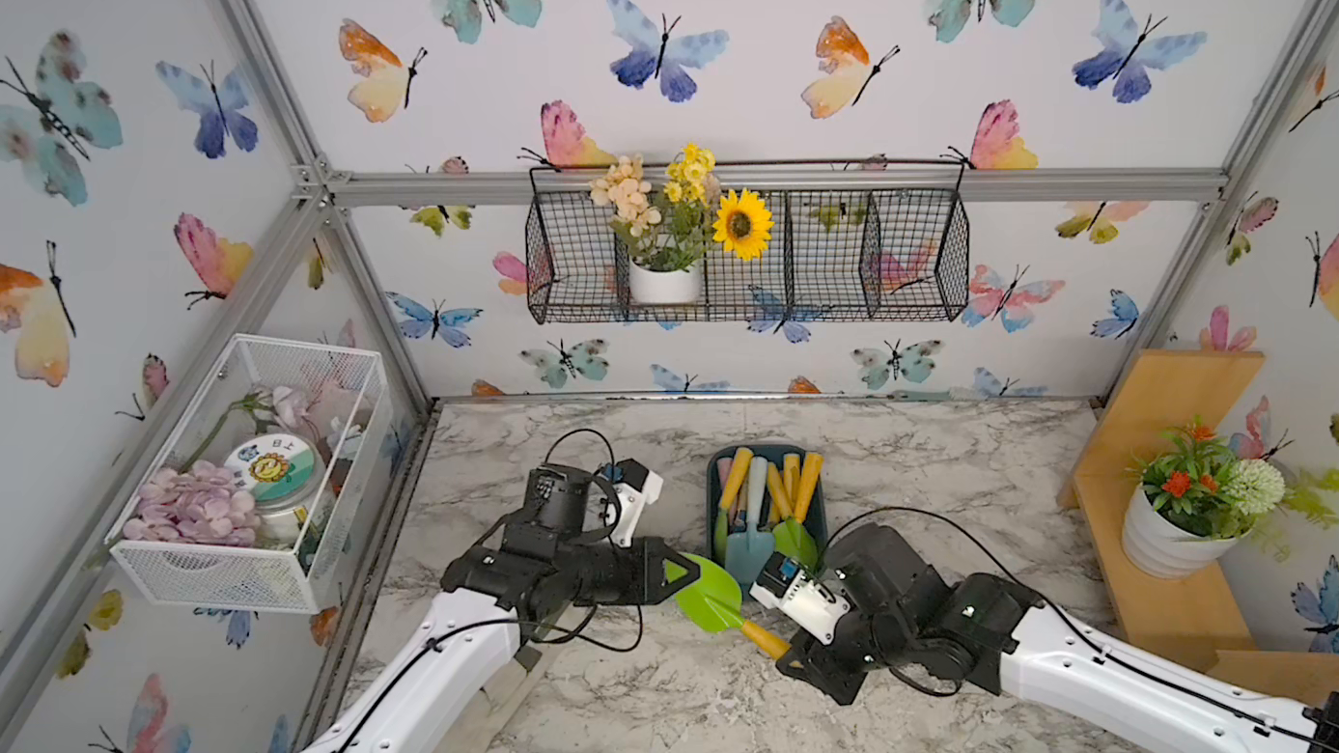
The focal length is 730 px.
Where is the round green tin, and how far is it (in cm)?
(279, 470), 66.7 cm
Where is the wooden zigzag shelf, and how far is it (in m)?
(1129, 397), 0.921 m
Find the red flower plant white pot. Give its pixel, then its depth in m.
(1187, 507), 0.832 m
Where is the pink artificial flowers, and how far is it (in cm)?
(203, 503), 60.8 cm
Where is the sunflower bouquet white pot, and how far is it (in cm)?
(670, 217), 87.9 cm
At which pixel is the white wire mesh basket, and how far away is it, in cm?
(261, 489), 65.3 cm
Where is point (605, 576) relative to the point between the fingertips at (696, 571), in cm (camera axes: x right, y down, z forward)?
-8.1, -1.0, -10.6
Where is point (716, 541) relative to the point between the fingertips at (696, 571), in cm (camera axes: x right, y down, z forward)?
1.8, -1.6, 19.0
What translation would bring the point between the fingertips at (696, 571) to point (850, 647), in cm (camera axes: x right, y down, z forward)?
14.8, 5.1, -12.9
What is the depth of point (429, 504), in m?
1.100
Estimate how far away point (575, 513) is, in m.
0.657
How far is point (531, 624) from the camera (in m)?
0.593
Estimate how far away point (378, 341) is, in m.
1.114
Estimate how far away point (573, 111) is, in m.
0.905
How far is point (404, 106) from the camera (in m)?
0.890
